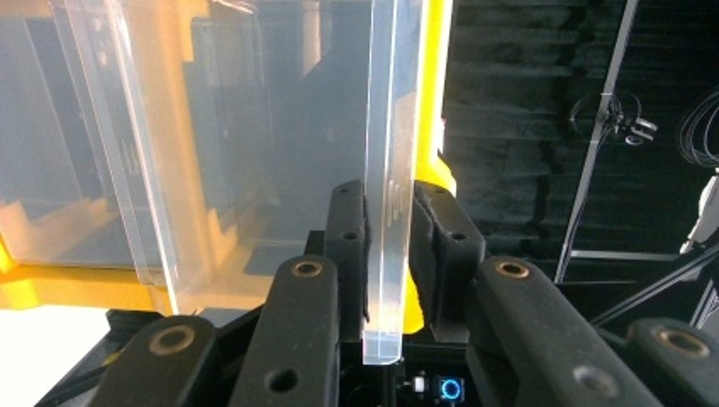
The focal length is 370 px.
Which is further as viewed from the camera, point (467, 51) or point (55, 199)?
point (467, 51)

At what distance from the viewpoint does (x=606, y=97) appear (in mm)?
1817

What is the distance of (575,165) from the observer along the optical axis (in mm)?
1977

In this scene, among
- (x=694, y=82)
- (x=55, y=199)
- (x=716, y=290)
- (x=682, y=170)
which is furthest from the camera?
(x=682, y=170)

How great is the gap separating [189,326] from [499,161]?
2.121m

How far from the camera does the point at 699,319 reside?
120.7 centimetres

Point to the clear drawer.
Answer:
(385, 170)

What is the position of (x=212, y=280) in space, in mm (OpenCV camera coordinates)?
(-66, 35, 167)

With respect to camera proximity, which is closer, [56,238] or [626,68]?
[56,238]

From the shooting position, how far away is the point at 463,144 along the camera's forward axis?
1.991 metres

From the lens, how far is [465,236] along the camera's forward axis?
8.1 centimetres

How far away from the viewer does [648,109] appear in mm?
1793

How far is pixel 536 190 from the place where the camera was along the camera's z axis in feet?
6.710

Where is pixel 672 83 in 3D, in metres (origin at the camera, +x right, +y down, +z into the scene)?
(1.541, -0.591, 1.790)

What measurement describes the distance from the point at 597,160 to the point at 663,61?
0.531 m

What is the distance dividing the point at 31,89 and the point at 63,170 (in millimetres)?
32

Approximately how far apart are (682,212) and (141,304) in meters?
2.697

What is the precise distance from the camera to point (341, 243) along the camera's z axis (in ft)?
0.263
